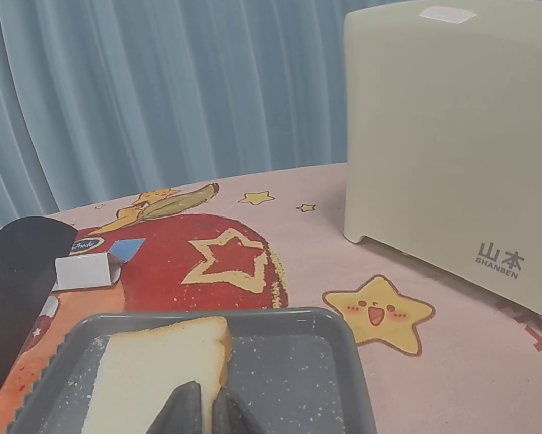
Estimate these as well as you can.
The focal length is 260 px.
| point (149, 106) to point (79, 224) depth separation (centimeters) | 46.6 |
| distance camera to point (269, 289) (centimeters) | 16.8 |
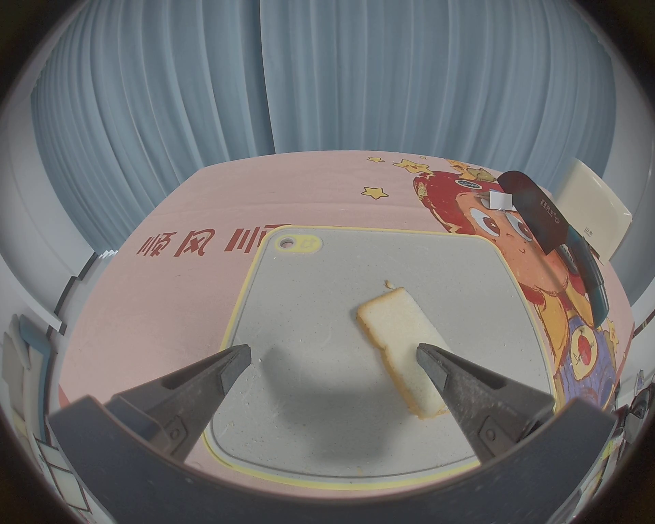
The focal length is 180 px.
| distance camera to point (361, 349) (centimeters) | 10.3 |
